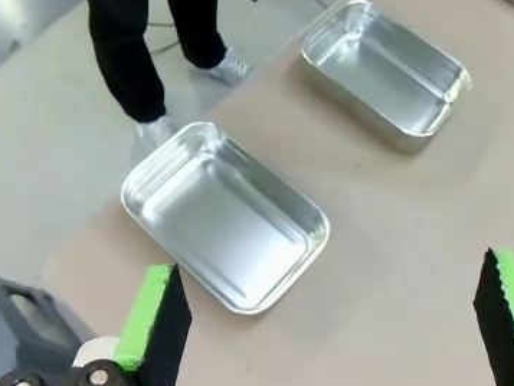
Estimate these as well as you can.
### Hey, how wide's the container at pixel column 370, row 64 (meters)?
0.188m.

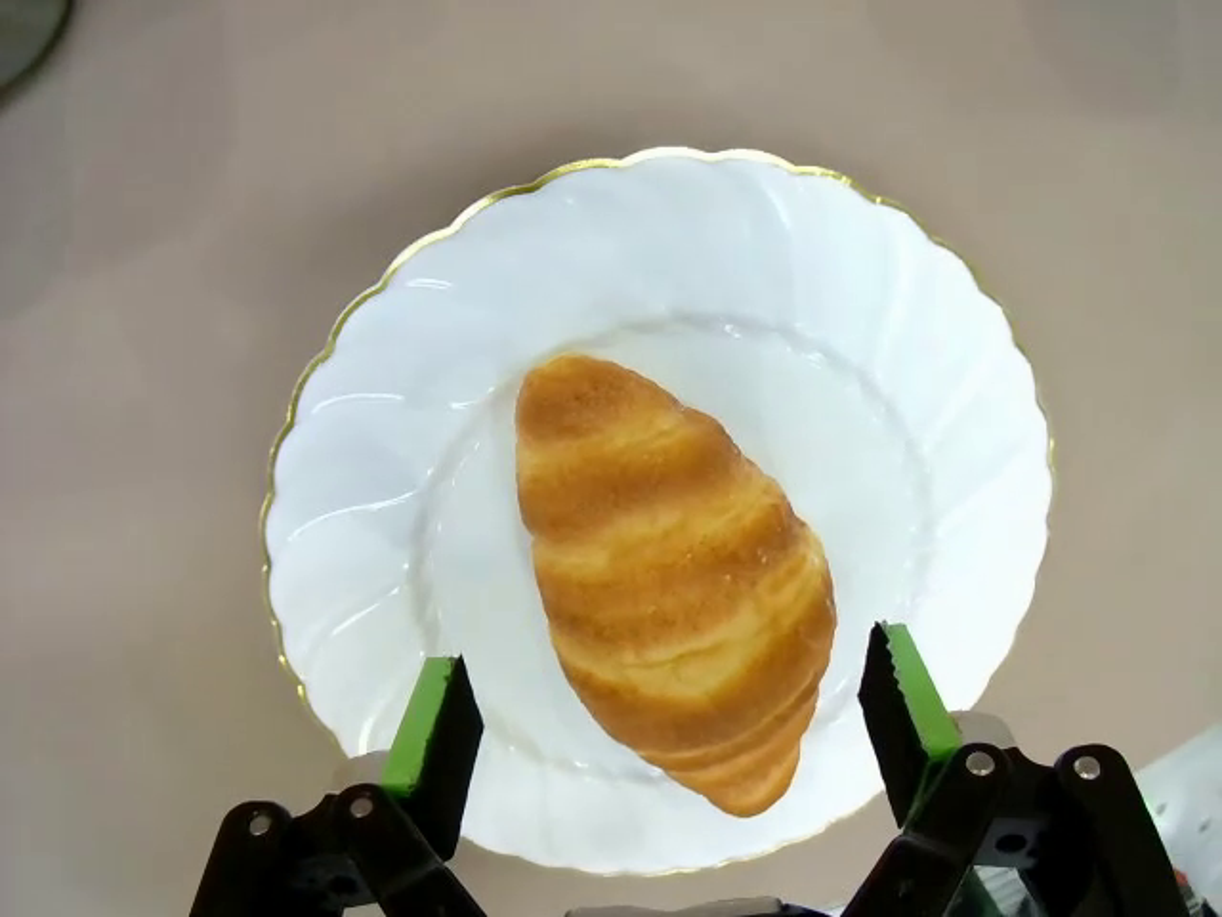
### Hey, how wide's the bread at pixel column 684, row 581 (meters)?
0.067m.

